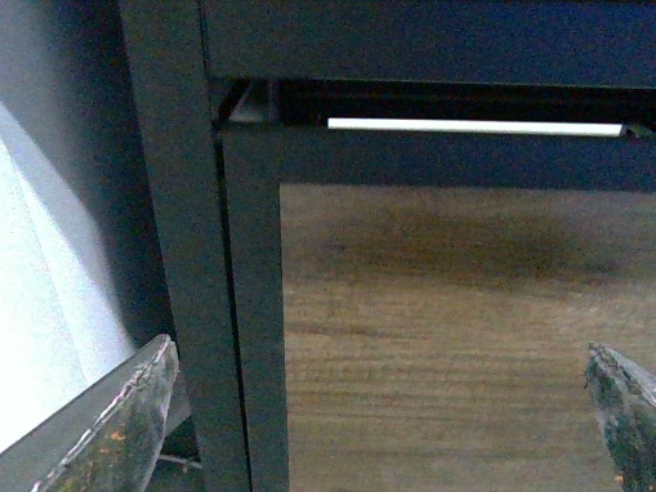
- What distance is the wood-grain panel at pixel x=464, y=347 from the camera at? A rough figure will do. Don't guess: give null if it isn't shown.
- approximately 314 millimeters
